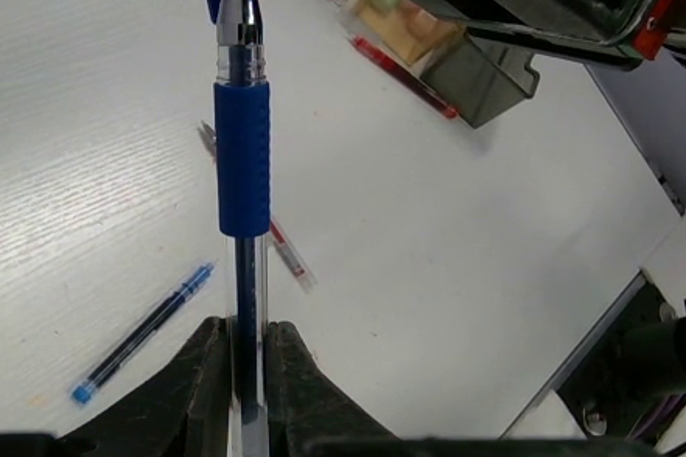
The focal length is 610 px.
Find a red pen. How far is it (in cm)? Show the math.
Position in the image: (360, 42)
Edges: (354, 37), (457, 118)
Span in pixels = √((457 - 354)² + (118 - 37)²) = 131 px
True span ≈ 11.7 cm
Distance = focal length × true span / span in pixels = 610 × 11.7 / 131 = 54.5 cm
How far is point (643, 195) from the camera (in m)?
0.660
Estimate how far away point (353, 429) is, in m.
0.080
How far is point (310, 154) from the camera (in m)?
0.458
